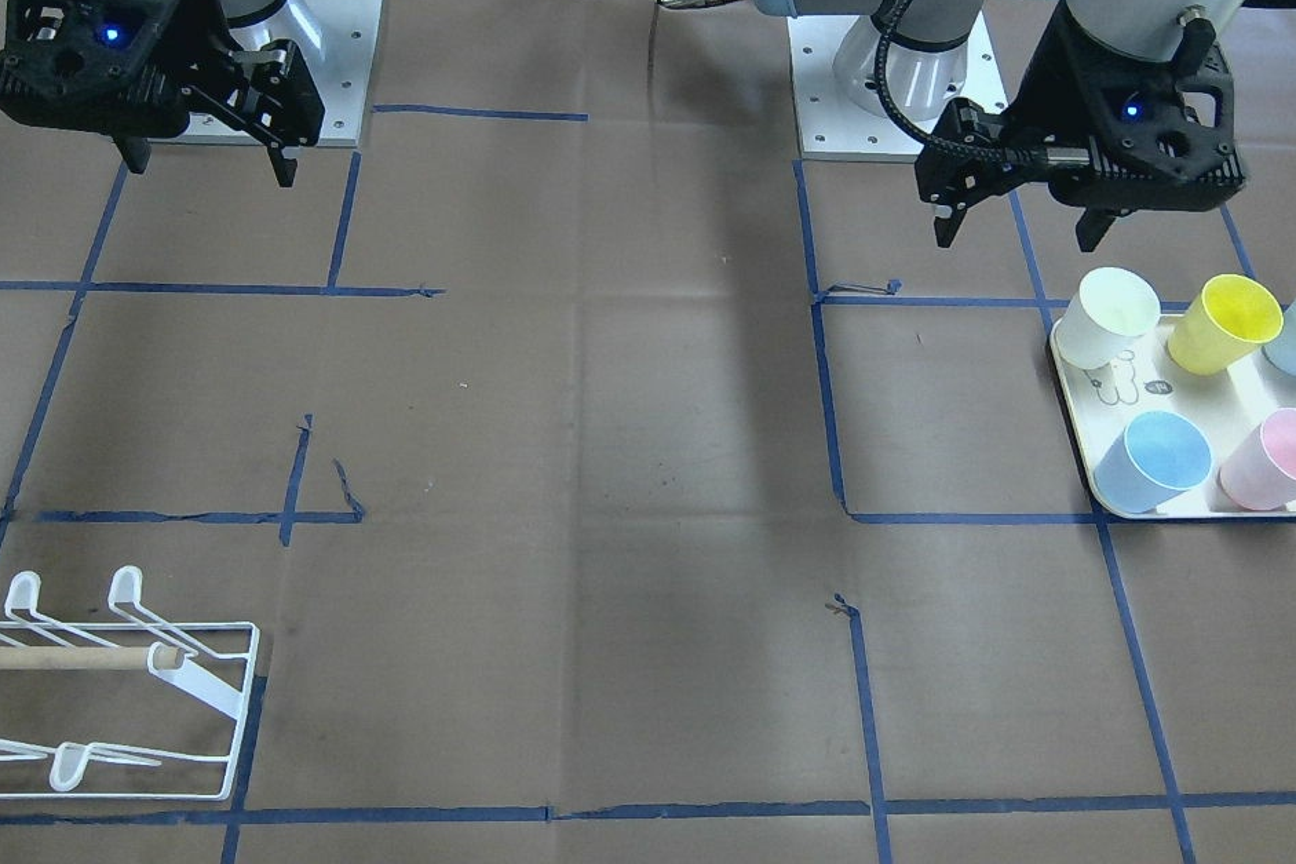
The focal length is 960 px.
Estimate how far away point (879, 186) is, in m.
1.062
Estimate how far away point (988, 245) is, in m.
1.033
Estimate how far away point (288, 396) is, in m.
0.901
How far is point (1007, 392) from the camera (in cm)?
94.2
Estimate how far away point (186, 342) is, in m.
0.922
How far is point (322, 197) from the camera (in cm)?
102.2
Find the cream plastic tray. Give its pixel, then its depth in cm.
(1223, 401), 94.2 cm
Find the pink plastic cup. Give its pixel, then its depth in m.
(1293, 454), 0.874 m
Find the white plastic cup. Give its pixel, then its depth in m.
(1109, 309), 0.943 m
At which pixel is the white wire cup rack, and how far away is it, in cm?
(120, 735), 74.7 cm
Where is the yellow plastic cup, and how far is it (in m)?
(1229, 316), 0.933 m
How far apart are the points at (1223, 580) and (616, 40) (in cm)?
85.4
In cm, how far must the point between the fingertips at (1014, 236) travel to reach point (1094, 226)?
4.7
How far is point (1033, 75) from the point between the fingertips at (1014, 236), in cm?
13.3
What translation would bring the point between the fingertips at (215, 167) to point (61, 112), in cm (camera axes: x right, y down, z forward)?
0.8, 1.2, -17.3
